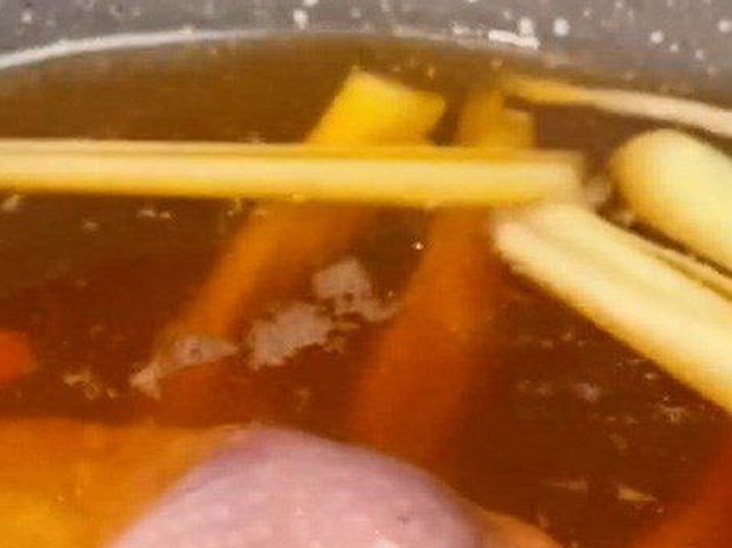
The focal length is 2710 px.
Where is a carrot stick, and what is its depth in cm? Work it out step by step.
Location: (438, 317)
Opposite edges: (393, 450), (501, 98)
Apparent span = sqrt((501 - 393)^2 + (450 - 98)^2) = 368 px
Real span: about 5.4 cm
Depth = focal length * real span / apparent span = 2710 * 5.4 / 368 = 39.8 cm
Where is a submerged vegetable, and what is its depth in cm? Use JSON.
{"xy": [243, 173], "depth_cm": 41.1}
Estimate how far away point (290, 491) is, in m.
0.368
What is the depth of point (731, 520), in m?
0.379
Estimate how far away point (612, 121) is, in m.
0.445
